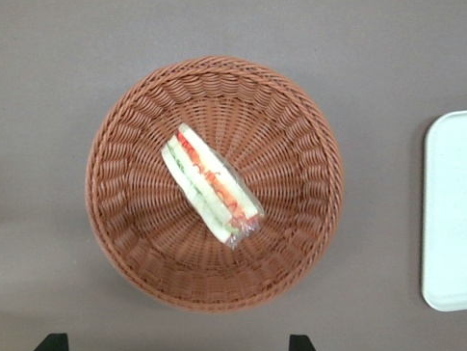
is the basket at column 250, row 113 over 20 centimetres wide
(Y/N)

Y

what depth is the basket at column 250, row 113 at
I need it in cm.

About 44.6 centimetres

